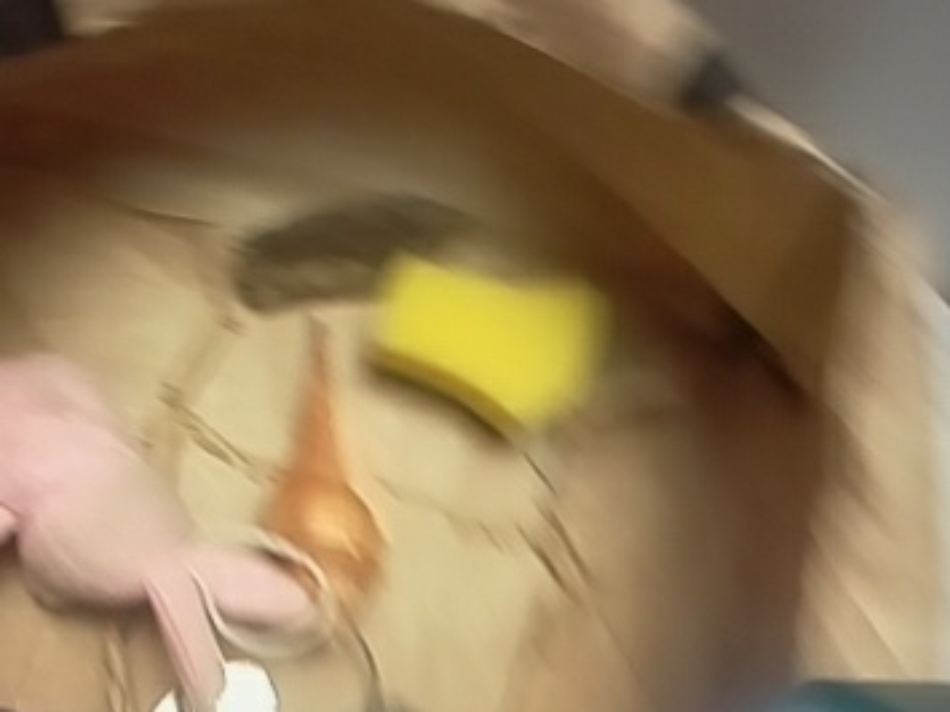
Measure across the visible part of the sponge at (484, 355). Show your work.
Actual size ≈ 3.9 cm
Endpoints: (476, 417), (496, 274)
Apparent size = √((496 - 476)² + (417 - 274)²) = 144 px
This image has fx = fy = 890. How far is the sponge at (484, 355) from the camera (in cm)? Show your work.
Distance = focal length · actual size / apparent size = 890 · 3.9 / 144 = 24.1 cm
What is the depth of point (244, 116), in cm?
24.1
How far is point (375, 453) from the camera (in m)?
0.243
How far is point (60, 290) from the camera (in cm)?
23.6
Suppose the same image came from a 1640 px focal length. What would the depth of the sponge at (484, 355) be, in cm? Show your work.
Distance = focal length · actual size / apparent size = 1640 · 3.9 / 144 = 44.4 cm
